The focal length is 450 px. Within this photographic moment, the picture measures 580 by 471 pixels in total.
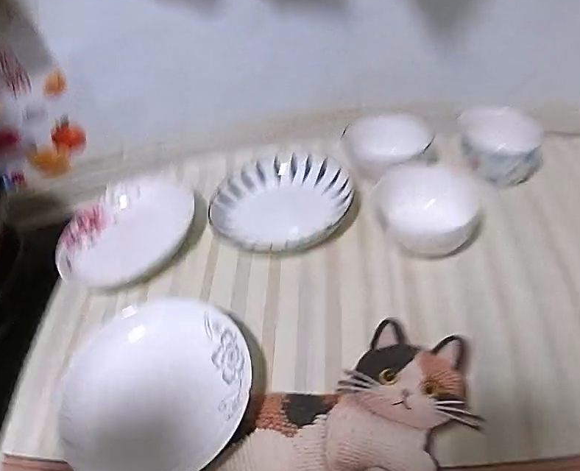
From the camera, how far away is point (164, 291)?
20.27 inches

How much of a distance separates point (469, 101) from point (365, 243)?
29.1 cm

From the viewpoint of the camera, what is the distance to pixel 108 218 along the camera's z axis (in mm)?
649

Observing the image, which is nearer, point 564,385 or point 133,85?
point 564,385

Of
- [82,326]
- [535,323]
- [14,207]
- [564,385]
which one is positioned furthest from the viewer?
[14,207]

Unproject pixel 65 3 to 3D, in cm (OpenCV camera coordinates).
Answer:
(-27.6, -33.0, 50.2)

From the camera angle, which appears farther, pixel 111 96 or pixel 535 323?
pixel 111 96

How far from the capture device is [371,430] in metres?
0.351

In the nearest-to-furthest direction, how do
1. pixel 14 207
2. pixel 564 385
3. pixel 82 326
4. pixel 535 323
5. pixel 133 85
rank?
pixel 564 385
pixel 535 323
pixel 82 326
pixel 133 85
pixel 14 207

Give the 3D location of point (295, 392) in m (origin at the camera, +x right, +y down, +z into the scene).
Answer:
(0.006, 0.139, 0.391)

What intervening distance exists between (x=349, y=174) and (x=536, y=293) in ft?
0.925

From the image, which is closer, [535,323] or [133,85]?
[535,323]

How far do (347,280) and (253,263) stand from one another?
111 millimetres

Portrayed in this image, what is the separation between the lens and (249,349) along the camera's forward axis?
398 mm

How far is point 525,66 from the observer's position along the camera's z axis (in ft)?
1.818

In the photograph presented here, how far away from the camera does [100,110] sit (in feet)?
2.068

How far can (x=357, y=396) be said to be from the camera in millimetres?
377

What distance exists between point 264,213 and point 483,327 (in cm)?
29.8

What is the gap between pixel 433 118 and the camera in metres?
0.625

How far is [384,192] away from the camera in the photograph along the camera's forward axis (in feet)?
1.679

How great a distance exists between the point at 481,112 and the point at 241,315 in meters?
0.416

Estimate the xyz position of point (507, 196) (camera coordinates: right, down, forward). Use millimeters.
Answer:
(269, -61, 525)

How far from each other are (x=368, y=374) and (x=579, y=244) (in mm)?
301
